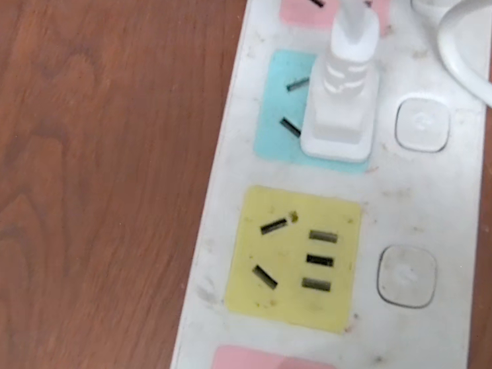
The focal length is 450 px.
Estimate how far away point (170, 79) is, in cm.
17.0
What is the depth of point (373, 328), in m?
0.12
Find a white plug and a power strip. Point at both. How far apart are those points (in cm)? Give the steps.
White plug: pixel (338, 122), depth ~ 12.4 cm
Power strip: pixel (317, 232), depth ~ 12.8 cm
Offset in the image plane ~ 3.0 cm
Depth offset = 12.8 - 12.4 = 0.4 cm
Total distance = sqrt(offset in the image plane**2 + depth offset**2) = sqrt(3.0**2 + 0.4**2) = 3.0 cm
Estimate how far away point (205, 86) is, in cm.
16.9
